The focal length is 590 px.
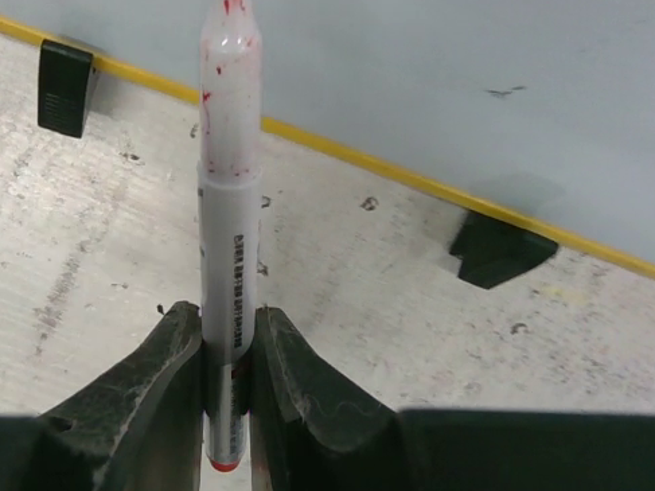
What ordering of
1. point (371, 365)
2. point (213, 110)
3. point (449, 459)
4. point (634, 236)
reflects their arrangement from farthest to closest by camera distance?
1. point (371, 365)
2. point (634, 236)
3. point (213, 110)
4. point (449, 459)

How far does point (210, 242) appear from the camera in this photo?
0.093 meters

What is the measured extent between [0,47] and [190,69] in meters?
0.069

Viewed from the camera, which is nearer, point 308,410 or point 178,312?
point 308,410

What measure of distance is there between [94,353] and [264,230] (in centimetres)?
7.7

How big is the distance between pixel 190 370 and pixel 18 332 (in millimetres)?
133

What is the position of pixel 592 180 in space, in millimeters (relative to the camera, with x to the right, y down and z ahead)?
(66, -16, 159)

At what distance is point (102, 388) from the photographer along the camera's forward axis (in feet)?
0.271

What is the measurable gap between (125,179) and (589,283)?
17.2 centimetres

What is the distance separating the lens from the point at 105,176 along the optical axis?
18.4 cm

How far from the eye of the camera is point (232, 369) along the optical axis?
11.5cm

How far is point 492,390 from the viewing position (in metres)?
0.240

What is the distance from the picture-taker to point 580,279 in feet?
0.754

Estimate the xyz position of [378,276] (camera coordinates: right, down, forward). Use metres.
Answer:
(0.017, 0.011, 0.215)

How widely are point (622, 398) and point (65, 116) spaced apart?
23.4 centimetres

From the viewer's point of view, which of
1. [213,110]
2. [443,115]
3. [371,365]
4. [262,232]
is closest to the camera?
[213,110]

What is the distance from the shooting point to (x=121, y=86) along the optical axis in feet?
0.578

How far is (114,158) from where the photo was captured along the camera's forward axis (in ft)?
0.601

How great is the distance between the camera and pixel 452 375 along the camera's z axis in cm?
23.4

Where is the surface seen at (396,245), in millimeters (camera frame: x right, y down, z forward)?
(23, 0, 212)

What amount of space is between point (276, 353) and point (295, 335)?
0.46 inches

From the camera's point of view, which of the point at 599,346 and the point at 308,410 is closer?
the point at 308,410
